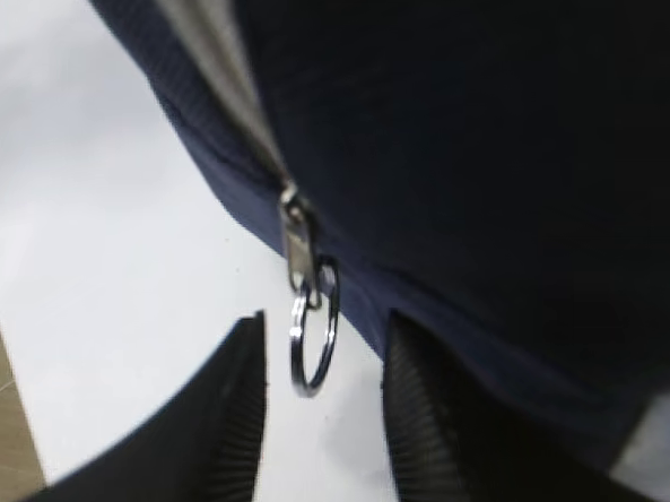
the surface at (x=270, y=482) vs the surface at (x=154, y=442) depth delta	10 cm.
the surface at (x=155, y=181) vs the surface at (x=154, y=331) depth delta	3 cm.
the surface at (x=31, y=190) vs the surface at (x=114, y=309) depth delta	4 cm.
lens-to-surface at (x=122, y=335) distance	20 cm.
